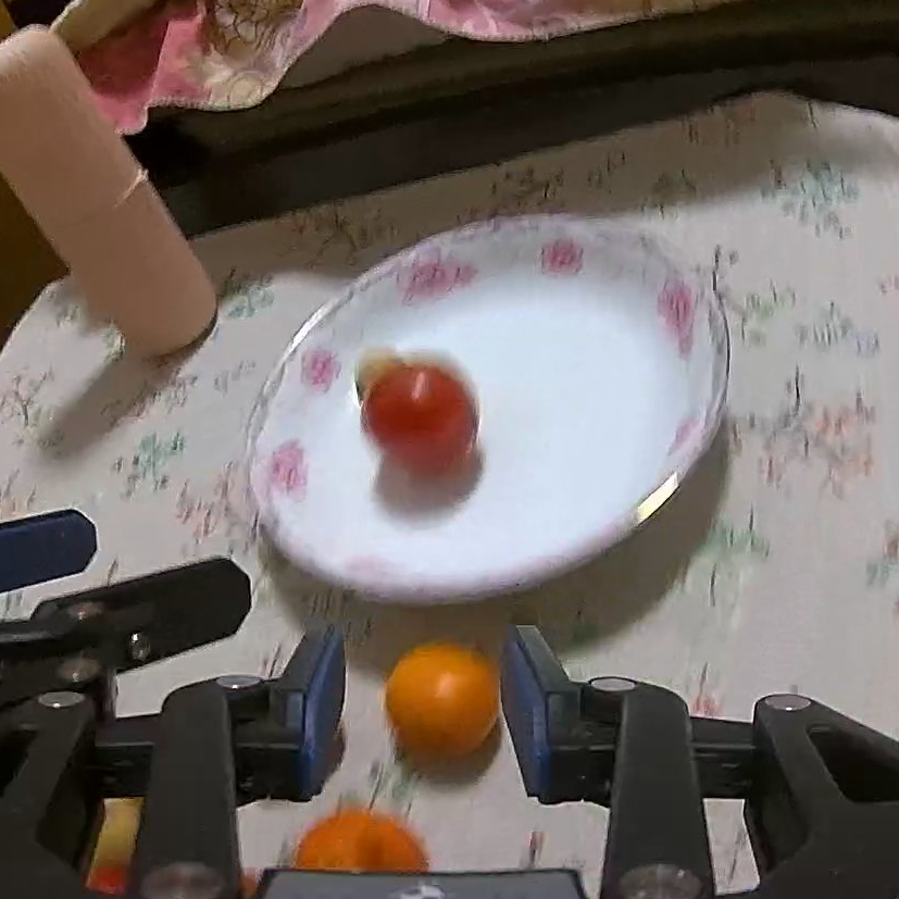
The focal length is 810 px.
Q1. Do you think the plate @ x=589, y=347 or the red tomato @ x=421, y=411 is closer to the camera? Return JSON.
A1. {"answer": "red tomato"}

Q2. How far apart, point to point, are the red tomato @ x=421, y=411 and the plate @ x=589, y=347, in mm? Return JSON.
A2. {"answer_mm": 85}

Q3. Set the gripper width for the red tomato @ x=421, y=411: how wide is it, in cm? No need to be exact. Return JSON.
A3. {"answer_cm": 4}

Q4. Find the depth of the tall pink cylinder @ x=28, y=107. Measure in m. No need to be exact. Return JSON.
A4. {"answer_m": 0.32}

